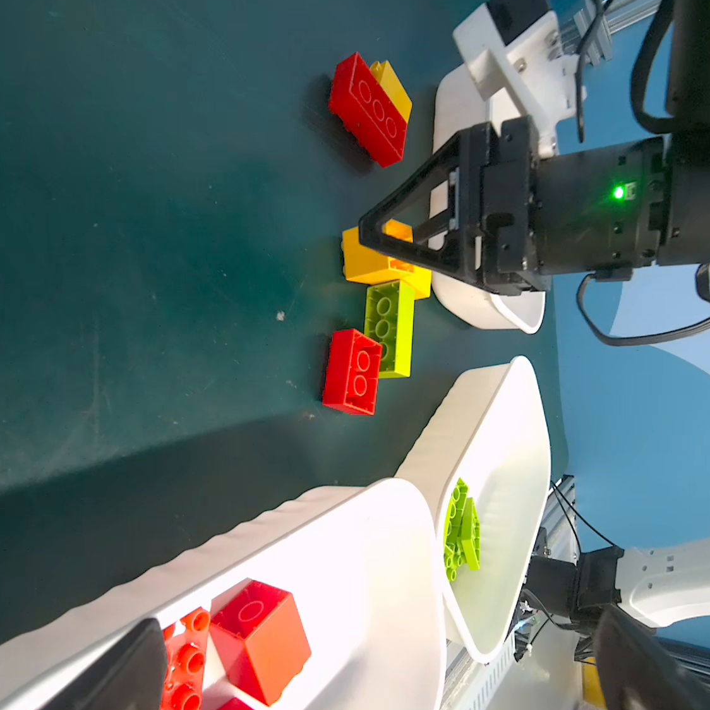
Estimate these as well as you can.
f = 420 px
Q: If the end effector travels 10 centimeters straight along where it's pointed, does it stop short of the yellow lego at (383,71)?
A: yes
